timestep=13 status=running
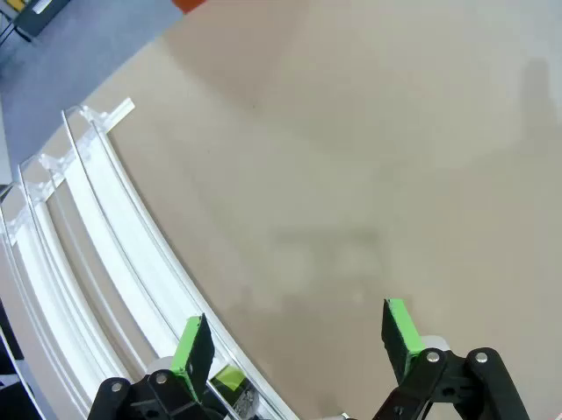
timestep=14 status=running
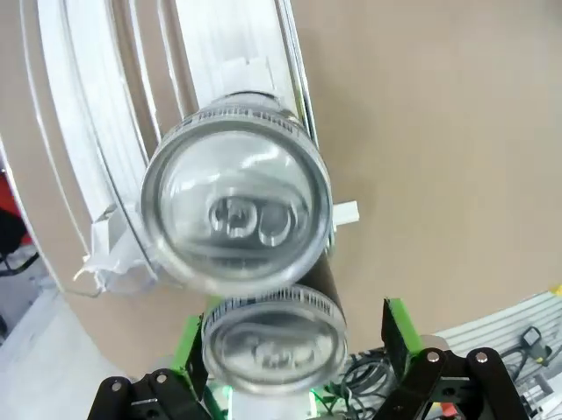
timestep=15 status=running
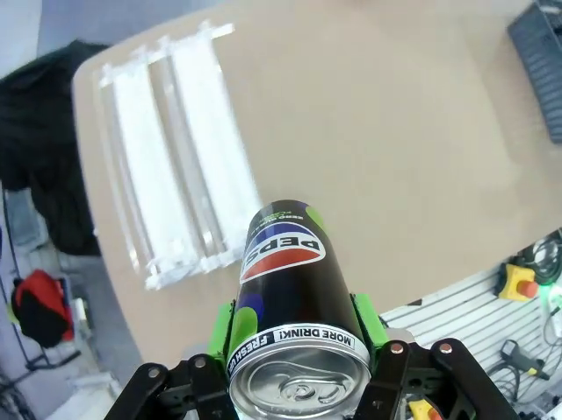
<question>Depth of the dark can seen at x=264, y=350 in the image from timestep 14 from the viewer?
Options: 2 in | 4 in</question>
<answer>4 in</answer>
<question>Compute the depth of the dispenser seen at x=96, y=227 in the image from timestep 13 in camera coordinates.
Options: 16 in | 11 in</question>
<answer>11 in</answer>
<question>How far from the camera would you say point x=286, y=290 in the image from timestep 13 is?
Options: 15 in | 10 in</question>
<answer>10 in</answer>
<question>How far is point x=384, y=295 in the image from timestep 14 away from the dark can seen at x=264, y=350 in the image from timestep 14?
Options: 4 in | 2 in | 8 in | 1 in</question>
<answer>8 in</answer>
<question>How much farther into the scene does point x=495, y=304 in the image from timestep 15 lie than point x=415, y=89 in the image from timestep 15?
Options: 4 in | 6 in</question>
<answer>6 in</answer>
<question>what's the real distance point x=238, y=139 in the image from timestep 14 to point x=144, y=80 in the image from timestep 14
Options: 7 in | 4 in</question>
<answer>7 in</answer>
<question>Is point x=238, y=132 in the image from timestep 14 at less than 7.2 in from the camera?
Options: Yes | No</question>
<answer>Yes</answer>
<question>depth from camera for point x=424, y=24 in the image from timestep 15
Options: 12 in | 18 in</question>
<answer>18 in</answer>
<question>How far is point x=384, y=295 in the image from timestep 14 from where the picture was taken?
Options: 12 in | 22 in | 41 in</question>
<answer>12 in</answer>
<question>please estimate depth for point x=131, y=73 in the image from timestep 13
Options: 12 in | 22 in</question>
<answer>12 in</answer>
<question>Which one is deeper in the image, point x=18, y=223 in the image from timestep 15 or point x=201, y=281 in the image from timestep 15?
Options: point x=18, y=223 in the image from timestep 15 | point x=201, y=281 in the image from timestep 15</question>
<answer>point x=18, y=223 in the image from timestep 15</answer>
